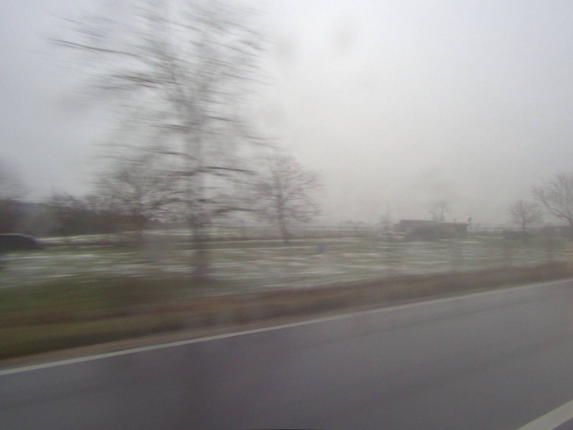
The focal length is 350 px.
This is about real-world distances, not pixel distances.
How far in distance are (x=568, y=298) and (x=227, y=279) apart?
12360mm

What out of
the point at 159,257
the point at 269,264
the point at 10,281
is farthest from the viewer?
the point at 269,264

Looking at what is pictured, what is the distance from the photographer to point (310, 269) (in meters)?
17.7

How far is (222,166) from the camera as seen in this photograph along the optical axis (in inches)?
581

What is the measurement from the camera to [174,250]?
8659 millimetres

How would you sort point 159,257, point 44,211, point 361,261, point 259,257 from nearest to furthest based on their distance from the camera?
point 159,257 < point 44,211 < point 361,261 < point 259,257

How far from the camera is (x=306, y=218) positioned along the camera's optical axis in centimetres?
1326

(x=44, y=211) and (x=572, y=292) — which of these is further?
(x=572, y=292)

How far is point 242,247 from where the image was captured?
30.9 metres

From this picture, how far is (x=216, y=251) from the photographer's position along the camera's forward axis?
27.9m

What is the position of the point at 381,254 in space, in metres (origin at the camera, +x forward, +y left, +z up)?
(25.79, -6.94, -2.78)

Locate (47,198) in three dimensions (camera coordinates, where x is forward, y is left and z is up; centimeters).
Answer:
(1066, 721, 47)

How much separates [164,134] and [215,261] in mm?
10535

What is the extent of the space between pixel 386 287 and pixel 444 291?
1569 millimetres

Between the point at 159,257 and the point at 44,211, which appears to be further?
the point at 44,211

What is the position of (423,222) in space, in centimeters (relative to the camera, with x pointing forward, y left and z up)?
(5821, -2270, -116)

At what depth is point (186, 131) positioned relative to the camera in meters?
13.9

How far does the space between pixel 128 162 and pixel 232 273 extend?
6478 millimetres

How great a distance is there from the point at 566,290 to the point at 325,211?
8.74 metres

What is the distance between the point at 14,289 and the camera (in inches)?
488

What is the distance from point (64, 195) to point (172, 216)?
3.30 meters

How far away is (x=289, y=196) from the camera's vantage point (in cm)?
1320

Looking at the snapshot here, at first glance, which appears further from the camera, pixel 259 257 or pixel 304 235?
pixel 304 235
